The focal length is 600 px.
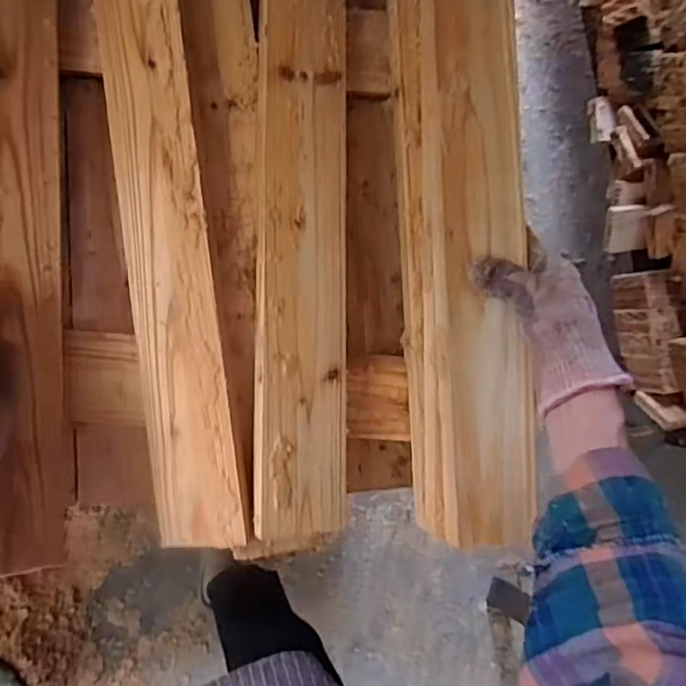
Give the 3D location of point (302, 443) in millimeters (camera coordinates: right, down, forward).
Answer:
(-34, 76, 466)

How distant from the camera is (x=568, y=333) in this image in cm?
45.7

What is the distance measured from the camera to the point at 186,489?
45.7cm

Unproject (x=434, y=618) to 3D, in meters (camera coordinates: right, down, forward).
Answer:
(0.163, 0.524, 1.209)

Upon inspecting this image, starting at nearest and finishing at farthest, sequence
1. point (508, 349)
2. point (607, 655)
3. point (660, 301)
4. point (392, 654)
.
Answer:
1. point (607, 655)
2. point (508, 349)
3. point (660, 301)
4. point (392, 654)

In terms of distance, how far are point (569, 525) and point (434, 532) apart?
4.85 inches

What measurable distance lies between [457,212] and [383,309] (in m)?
0.112

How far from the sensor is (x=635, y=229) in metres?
1.034

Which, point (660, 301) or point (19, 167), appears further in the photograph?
point (660, 301)

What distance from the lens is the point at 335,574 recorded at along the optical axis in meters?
1.128

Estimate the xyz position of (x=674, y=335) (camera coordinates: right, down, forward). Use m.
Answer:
(0.505, -0.015, 1.017)

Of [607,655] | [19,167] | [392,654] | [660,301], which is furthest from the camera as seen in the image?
[392,654]

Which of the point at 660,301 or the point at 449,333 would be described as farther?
the point at 660,301

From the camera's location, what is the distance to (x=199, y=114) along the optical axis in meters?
0.453

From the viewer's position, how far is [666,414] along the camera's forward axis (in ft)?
3.331

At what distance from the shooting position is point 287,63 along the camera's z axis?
467 mm

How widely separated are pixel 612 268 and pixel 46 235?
1.189 metres

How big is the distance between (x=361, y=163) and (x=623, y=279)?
675 mm

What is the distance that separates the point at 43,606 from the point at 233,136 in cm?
94.0

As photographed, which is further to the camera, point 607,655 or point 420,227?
point 420,227

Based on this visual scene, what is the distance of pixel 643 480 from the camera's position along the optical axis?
1.364 ft

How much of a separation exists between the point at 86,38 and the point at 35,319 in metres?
0.238

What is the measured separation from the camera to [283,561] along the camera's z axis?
1118mm
